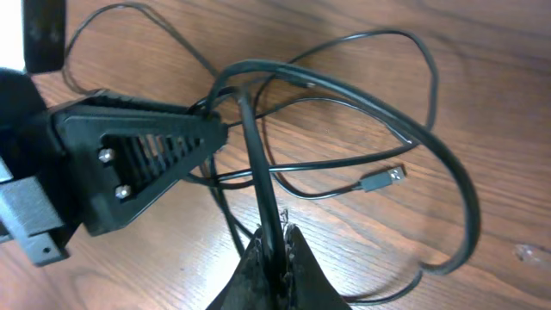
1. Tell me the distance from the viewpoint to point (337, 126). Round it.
Approximately 29 cm.
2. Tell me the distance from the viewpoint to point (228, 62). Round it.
Approximately 34 cm.
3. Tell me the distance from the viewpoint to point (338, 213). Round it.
Approximately 28 cm.
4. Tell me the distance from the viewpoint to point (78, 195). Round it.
Approximately 14 cm.
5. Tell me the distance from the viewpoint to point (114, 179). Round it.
Approximately 14 cm.
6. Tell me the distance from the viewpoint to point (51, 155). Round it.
Approximately 13 cm.
